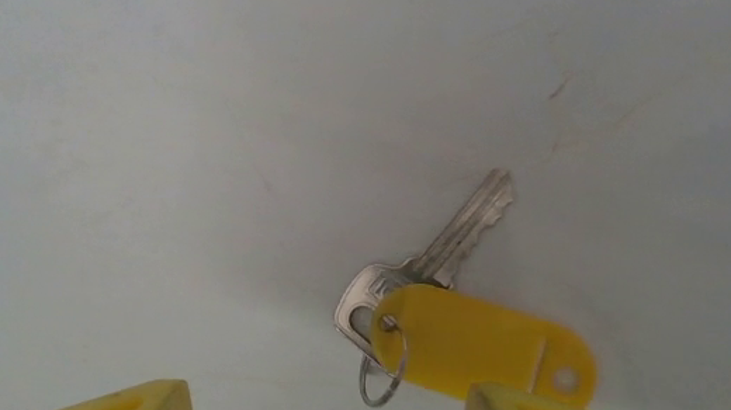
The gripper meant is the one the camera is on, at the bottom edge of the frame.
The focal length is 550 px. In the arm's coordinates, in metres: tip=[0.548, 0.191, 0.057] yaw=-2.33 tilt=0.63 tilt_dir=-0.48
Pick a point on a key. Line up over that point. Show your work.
Key: at (437, 266)
Going straight down, the gripper lands at: (358, 373)
Offset right in the image ≈ 0.019 m
Offset up in the image ≈ 0.025 m
Image right, in the arm's axes = (cos(yaw), sin(yaw)) = (cos(-2.33), sin(-2.33)) = (-0.688, -0.725)
Image up, in the arm's axes = (-sin(yaw), cos(yaw)) = (0.725, -0.688)
Move = offset right × image right + offset up × image up = 0.019 × (-0.688, -0.725) + 0.025 × (0.725, -0.688) = (0.005, -0.031) m
Target = tip + move = (0.548, 0.191) + (0.005, -0.031) = (0.553, 0.160) m
Length of the move = √(0.005² + (-0.031)²) = 0.031 m
Lined up to begin with (within 0.02 m)? 0.031 ≥ 0.02, so no
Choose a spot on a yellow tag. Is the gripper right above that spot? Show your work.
Yellow tag: at (466, 341)
Going straight down, the gripper lands at: (358, 373)
Offset right in the image ≈ 0.025 m
Offset up in the image ≈ 0.009 m
Image right, in the arm's axes = (cos(yaw), sin(yaw)) = (cos(-2.33), sin(-2.33)) = (-0.688, -0.725)
Image up, in the arm's axes = (-sin(yaw), cos(yaw)) = (0.725, -0.688)
Move = offset right × image right + offset up × image up = 0.025 × (-0.688, -0.725) + 0.009 × (0.725, -0.688) = (-0.011, -0.024) m
Target = tip + move = (0.548, 0.191) + (-0.011, -0.024) = (0.537, 0.167) m
Length of the move = √((-0.011)² + (-0.024)²) = 0.026 m
Lined up (within 0.02 m)? 0.026 ≥ 0.02, so no
